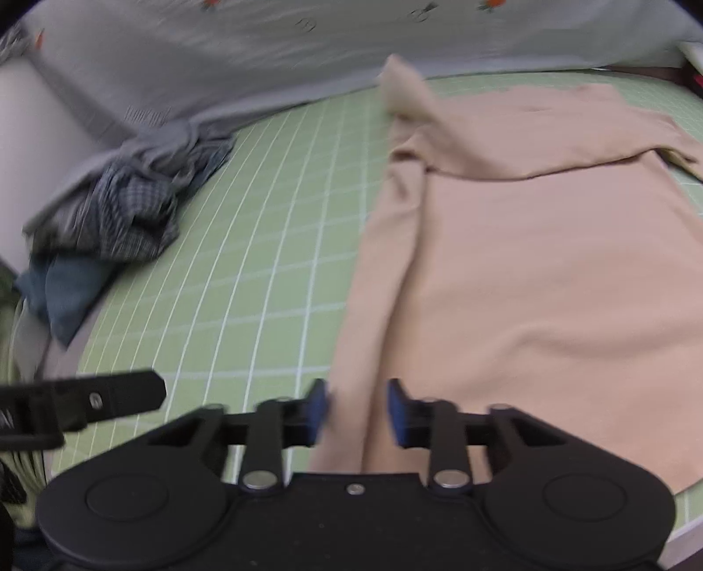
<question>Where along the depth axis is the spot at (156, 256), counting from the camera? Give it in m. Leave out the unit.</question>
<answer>0.372</answer>
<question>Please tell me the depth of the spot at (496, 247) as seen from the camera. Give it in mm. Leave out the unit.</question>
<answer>216</answer>
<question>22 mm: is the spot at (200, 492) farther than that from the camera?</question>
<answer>Yep.</answer>
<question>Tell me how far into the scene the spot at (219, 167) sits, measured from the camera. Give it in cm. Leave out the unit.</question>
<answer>47.7</answer>
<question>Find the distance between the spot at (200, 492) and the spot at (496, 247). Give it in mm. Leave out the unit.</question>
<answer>224</answer>
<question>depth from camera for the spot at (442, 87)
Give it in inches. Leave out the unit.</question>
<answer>17.0</answer>
